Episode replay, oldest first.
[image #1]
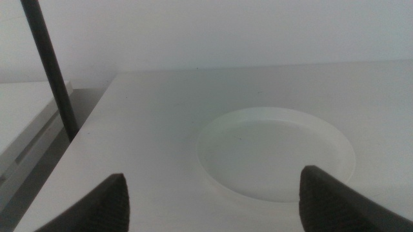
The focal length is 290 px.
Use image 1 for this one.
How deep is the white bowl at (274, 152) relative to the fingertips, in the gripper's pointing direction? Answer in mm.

237

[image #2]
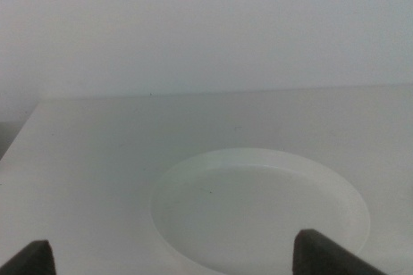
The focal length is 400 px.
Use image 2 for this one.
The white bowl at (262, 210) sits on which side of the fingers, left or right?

right

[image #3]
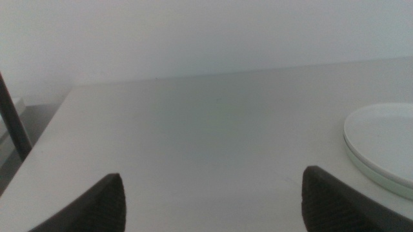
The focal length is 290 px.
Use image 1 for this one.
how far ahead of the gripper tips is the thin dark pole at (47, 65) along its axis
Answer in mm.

285

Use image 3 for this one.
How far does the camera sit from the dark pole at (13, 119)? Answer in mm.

394

